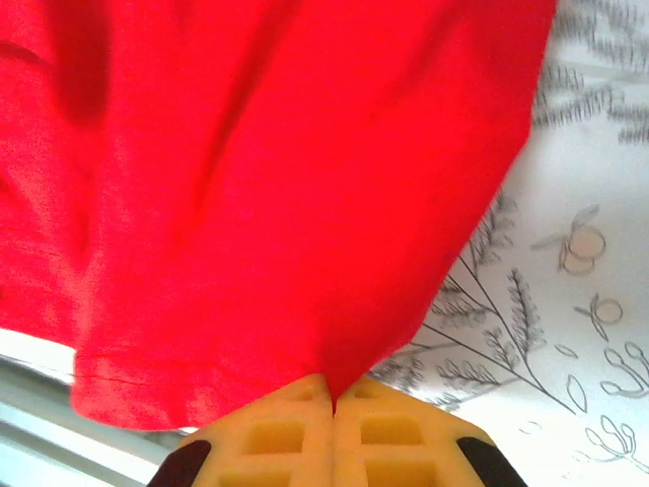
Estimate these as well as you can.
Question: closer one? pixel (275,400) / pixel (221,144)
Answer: Pixel (275,400)

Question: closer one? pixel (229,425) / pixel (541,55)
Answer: Pixel (229,425)

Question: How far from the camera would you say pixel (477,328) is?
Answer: 0.12 m

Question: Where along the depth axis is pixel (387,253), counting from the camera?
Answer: 0.10 m

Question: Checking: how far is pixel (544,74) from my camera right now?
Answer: 0.11 m

